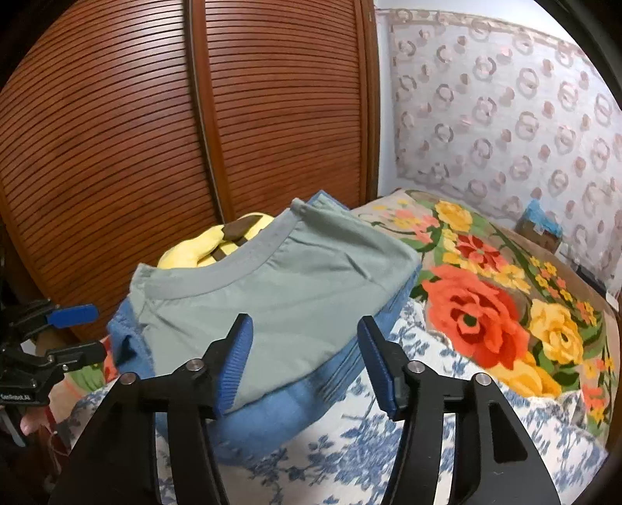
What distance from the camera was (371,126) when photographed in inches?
37.92

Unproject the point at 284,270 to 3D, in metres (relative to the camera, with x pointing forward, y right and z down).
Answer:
(0.211, -0.018, 0.012)

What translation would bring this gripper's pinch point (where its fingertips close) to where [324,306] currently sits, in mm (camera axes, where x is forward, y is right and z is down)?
(51, 13, 1)

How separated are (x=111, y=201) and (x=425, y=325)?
2.957ft

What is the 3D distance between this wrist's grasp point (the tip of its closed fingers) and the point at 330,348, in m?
0.044

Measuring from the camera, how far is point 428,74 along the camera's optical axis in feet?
3.920

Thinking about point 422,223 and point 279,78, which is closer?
point 279,78

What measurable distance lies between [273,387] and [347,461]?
0.112 metres

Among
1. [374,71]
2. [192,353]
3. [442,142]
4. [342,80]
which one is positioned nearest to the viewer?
[192,353]

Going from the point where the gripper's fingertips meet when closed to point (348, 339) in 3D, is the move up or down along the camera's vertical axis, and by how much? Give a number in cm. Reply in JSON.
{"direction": "down", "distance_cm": 2.3}

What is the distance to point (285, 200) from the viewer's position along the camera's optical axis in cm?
84.6

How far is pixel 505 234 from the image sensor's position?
82.0 cm

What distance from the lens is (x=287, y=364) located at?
0.147m

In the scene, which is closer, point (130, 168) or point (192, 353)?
point (192, 353)

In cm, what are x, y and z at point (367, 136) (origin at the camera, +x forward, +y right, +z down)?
(96.6, 28.3, -55.4)

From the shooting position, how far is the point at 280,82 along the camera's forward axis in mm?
610

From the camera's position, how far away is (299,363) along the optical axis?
0.490 feet

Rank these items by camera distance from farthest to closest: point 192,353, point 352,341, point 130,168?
point 130,168
point 352,341
point 192,353

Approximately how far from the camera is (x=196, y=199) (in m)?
0.666

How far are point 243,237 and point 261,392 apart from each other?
1.428 ft

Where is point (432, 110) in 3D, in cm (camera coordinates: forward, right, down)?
(135.6, 95.3, -109.8)

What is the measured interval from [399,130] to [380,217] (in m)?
1.268

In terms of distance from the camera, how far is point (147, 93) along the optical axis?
1.347ft

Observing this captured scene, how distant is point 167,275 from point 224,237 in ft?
1.091

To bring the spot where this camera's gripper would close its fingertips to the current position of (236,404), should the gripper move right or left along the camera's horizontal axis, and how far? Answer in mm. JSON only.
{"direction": "left", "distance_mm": 44}

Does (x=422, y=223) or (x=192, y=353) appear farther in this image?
(x=422, y=223)

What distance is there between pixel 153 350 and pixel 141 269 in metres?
0.078
